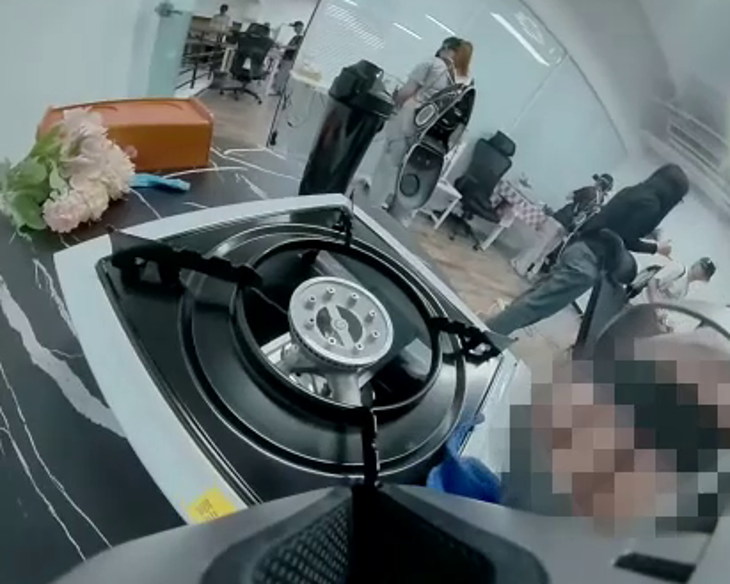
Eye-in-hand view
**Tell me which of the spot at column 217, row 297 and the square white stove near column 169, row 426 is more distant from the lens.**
the spot at column 217, row 297

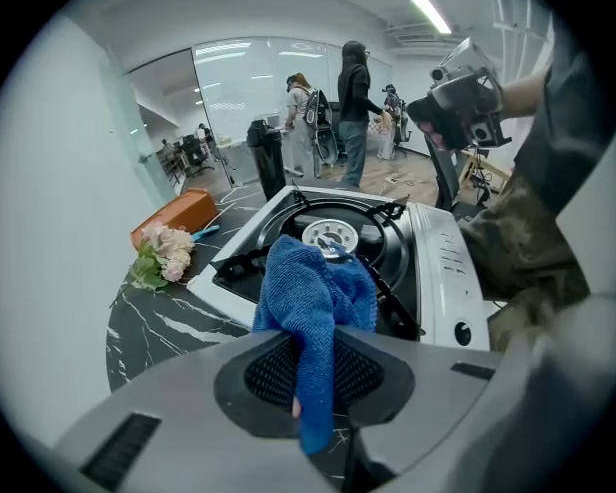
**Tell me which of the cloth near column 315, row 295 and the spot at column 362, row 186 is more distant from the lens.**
the spot at column 362, row 186

